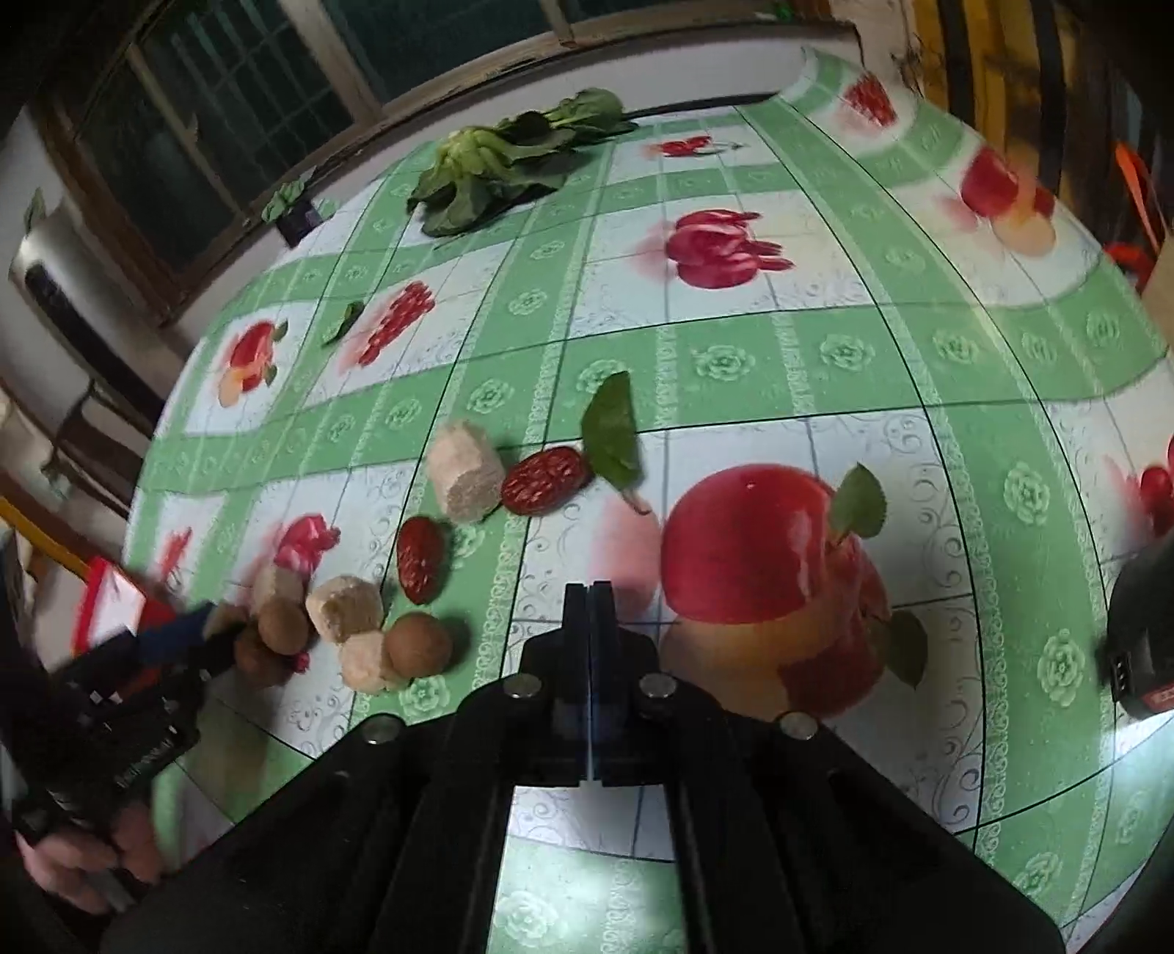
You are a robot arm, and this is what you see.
How long is the chunk at pixel (467, 472) in reality (centimetres)?
=> 3.6 cm
Do you know how wide the chunk at pixel (467, 472) is (centimetres)?
=> 2.4 cm
From the green leaf at pixel (858, 505), how far is the wrinkled dark red date at pixel (548, 478) (centimetres)?
=> 9.9 cm
